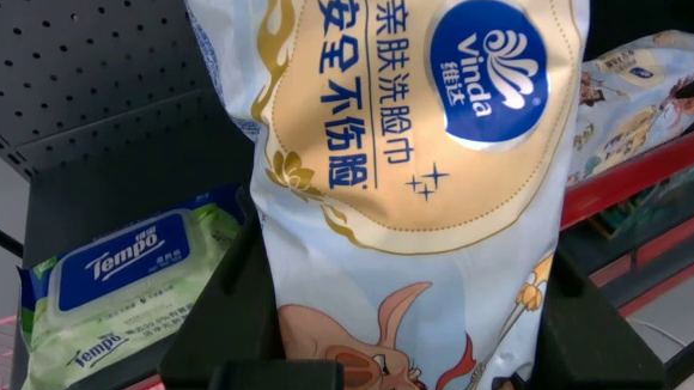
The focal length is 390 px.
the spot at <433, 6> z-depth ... 2.6 inches
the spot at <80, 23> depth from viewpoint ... 15.4 inches
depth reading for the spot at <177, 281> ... 11.5 inches
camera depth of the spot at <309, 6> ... 2.7 inches
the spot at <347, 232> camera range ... 3.0 inches
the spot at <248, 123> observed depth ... 3.2 inches
